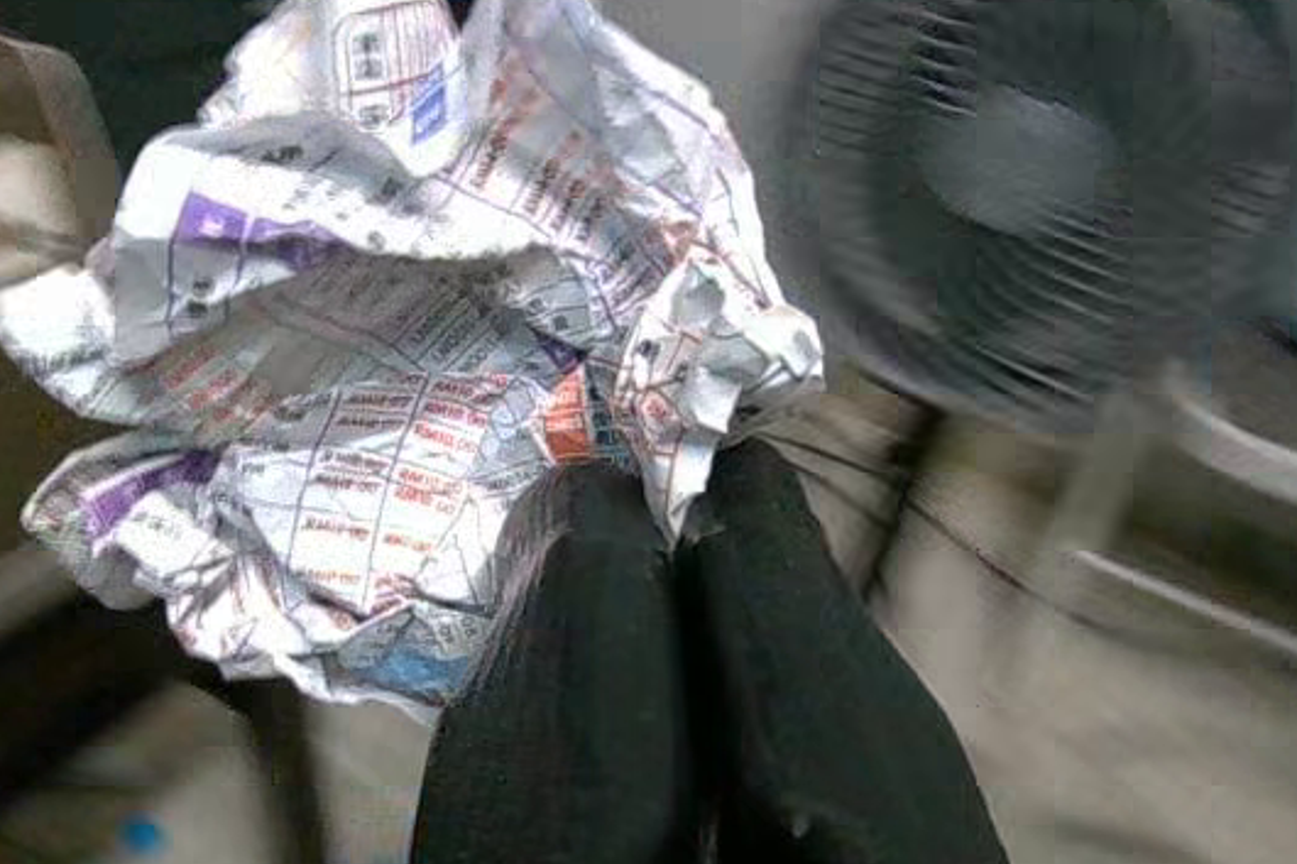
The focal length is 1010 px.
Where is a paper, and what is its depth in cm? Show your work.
Position in the image: (446, 268)
Endpoints: (152, 593), (677, 69)
Size in pixels = sqrt((677 - 152)^2 + (593 - 69)^2) = 742 px
Physical size: about 7.6 cm
Distance = focal length * physical size / size in pixels = 1010 * 7.6 / 742 = 10.3 cm
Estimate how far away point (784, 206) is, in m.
0.515
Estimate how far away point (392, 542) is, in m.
0.110
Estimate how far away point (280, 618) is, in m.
0.107
